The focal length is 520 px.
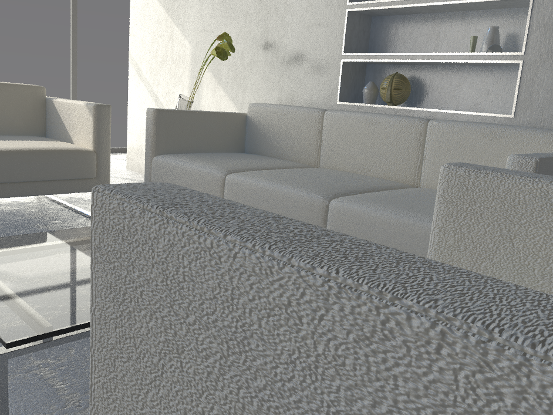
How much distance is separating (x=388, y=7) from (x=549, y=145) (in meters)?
1.09

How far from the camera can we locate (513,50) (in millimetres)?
2330

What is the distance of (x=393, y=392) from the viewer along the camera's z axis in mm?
265

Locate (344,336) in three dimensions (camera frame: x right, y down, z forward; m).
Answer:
(0.04, 0.07, 0.28)

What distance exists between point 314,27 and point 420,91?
2.22ft

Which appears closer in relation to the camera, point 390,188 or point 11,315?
point 11,315

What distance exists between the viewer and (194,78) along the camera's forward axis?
12.0ft

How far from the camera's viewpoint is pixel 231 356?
356 mm

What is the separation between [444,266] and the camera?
314 millimetres

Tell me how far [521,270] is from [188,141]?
2.10m

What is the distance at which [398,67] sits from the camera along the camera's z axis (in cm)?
275

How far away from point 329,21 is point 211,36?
1024 mm

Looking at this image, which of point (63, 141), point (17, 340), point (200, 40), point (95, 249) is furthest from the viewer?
point (200, 40)

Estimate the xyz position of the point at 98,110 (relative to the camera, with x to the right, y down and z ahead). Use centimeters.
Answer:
(-88, -48, 257)

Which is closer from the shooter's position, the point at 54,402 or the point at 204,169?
the point at 54,402

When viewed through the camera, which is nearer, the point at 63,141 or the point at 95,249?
the point at 95,249

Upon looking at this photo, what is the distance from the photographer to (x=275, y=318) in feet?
1.05

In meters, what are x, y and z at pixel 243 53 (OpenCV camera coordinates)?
(-0.21, -0.97, 3.27)

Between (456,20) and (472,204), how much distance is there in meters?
1.90

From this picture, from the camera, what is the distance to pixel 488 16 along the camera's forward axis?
7.85ft

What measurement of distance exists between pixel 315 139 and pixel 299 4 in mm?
858

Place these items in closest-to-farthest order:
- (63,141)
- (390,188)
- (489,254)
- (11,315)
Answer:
(489,254) → (11,315) → (390,188) → (63,141)

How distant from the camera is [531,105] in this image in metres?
2.10
